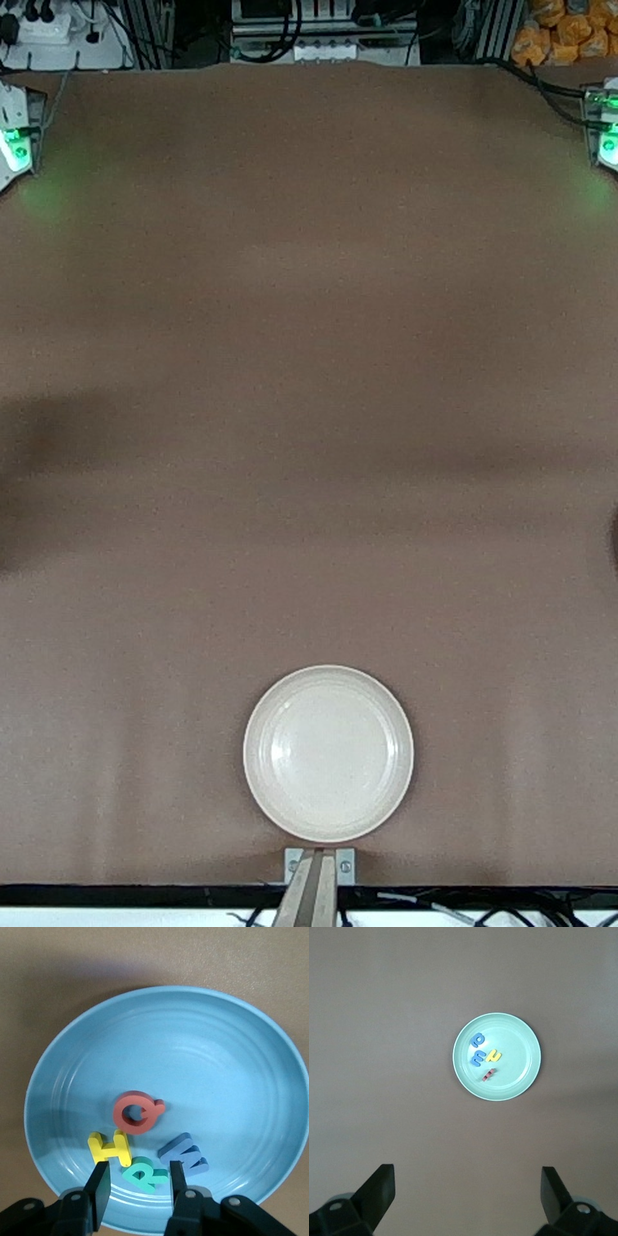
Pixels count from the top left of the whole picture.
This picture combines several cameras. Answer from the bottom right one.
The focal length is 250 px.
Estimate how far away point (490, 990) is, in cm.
56.7
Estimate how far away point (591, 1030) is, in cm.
55.7
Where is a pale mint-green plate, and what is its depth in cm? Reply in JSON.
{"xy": [524, 1036], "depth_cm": 56.5}
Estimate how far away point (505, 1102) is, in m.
0.603
